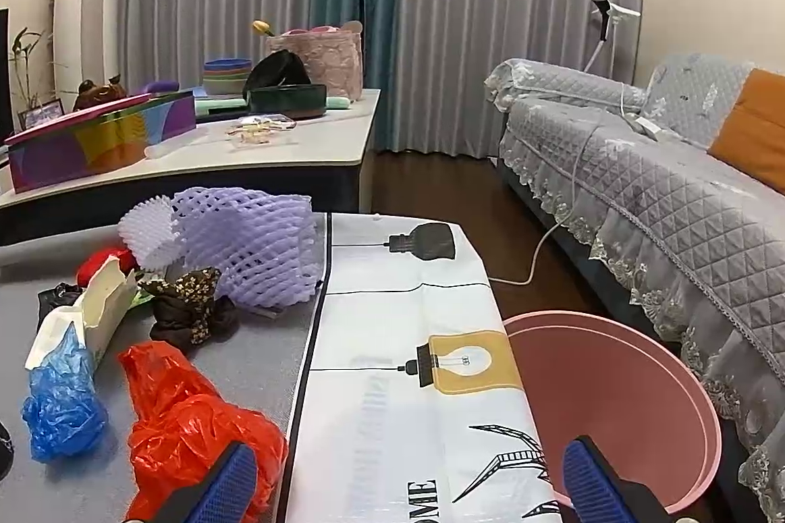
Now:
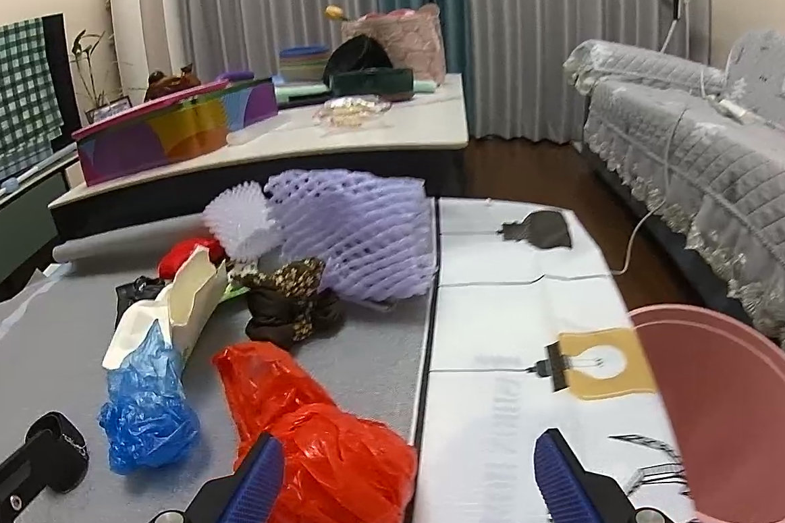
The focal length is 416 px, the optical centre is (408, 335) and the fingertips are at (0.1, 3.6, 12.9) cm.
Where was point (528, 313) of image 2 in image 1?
[405, 317]
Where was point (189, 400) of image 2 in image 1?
[99, 394]
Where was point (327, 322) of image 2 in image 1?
[222, 327]
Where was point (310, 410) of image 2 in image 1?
[196, 399]
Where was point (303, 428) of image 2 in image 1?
[183, 411]
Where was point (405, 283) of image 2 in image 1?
[289, 291]
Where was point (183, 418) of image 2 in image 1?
[93, 410]
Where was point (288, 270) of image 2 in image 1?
[188, 279]
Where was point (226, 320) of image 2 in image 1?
[135, 325]
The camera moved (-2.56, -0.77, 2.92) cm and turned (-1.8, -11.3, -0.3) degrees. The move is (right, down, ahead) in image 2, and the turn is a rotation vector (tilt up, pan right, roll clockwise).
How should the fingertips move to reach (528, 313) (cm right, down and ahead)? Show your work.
Same point in image 1: (405, 317)
Lens distortion: too large to triangulate
Depth ≈ 28.8 cm
Right of the camera ≈ 8.6 cm
Down from the camera ≈ -1.6 cm
Offset = (right, down, depth) - fingertips = (8.6, -1.6, 28.8) - (0.1, 3.6, 12.9) = (8.5, -5.2, 15.9) cm
Would the fingertips close on that exact spot? no
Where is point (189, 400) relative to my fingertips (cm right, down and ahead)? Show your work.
Same point in image 1: (99, 394)
Lens distortion: too large to triangulate
Depth ≈ 25.1 cm
Right of the camera ≈ -14.8 cm
Down from the camera ≈ 4.4 cm
Offset = (right, down, depth) - fingertips = (-14.8, 4.4, 25.1) - (0.1, 3.6, 12.9) = (-14.9, 0.8, 12.2) cm
Would the fingertips close on that exact spot? no
